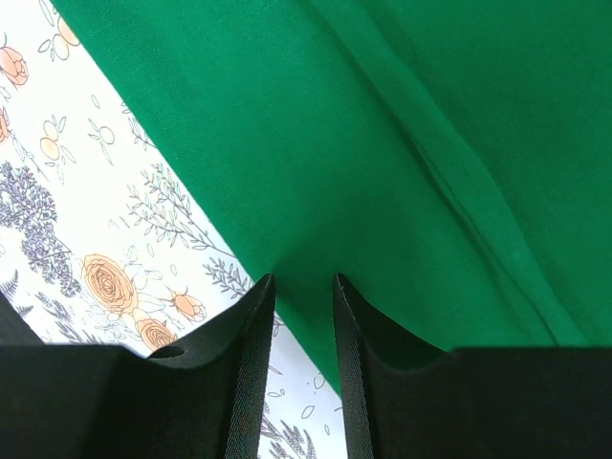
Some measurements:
Prompt: Depth check: is pixel column 593, row 39 in front of pixel column 144, row 321 from the camera's point of view? Reply YES or NO.
Response: YES

Prompt: How far from the camera would you say pixel column 319, row 15 is?
Response: 11.3 centimetres

Prompt: What's the camera depth reading for pixel column 361, row 361?
Response: 6.9 centimetres

